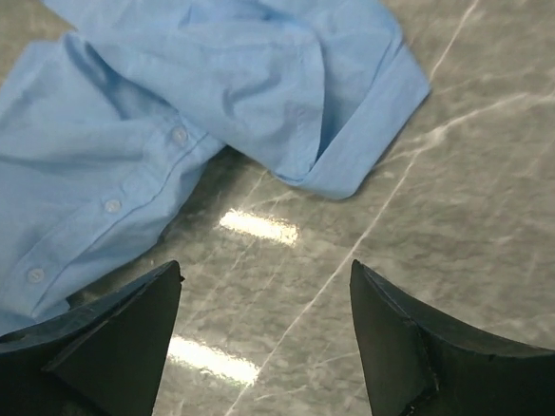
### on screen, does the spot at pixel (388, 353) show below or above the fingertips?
The spot at pixel (388, 353) appears below the fingertips in the photo.

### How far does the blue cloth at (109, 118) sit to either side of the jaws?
13.2cm left to line up with the blue cloth at (109, 118).

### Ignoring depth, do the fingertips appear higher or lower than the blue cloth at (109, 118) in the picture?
The fingertips are lower in the picture.

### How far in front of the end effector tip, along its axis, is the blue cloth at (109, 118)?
The blue cloth at (109, 118) is 17.8cm ahead.

